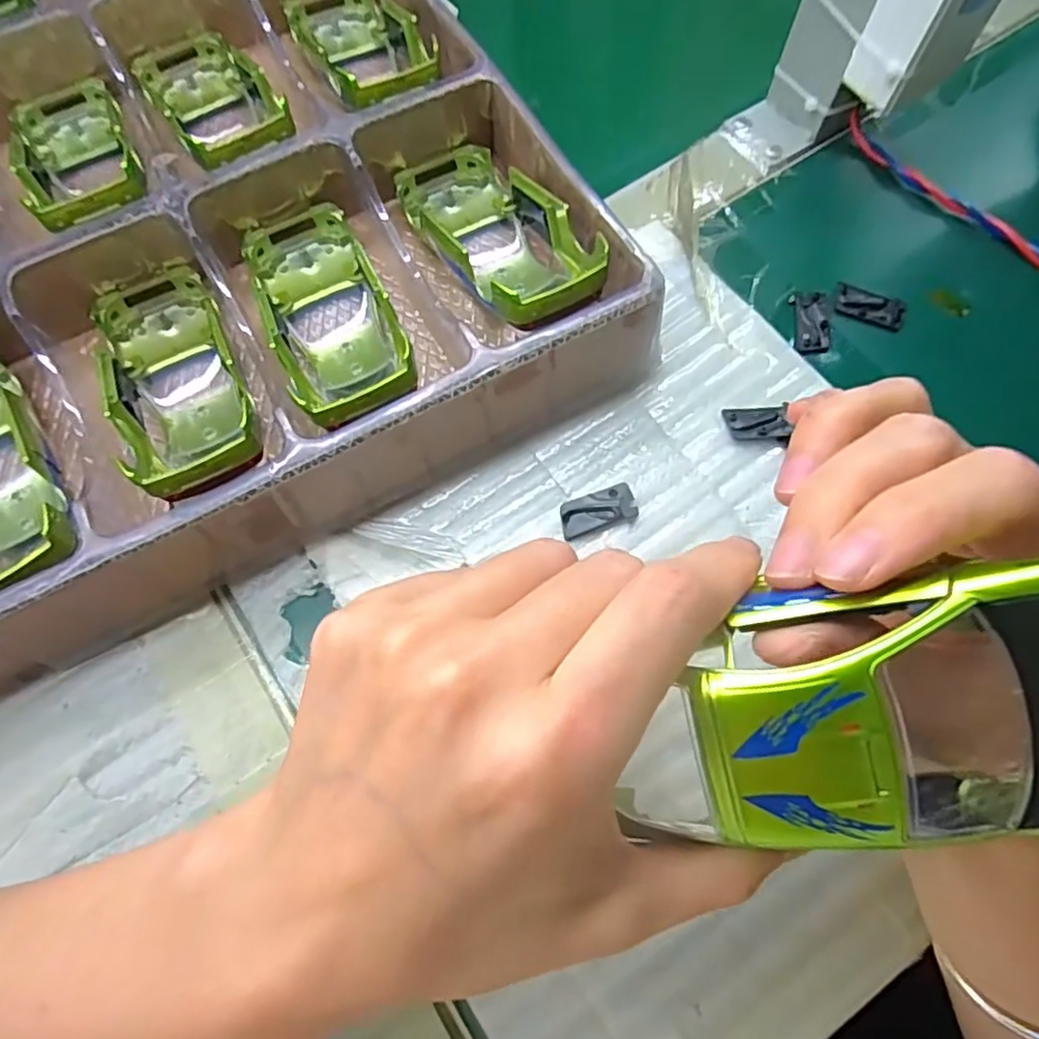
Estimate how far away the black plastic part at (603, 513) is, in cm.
27.8
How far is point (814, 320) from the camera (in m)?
0.307
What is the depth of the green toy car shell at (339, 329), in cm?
29.0
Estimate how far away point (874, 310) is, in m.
0.308
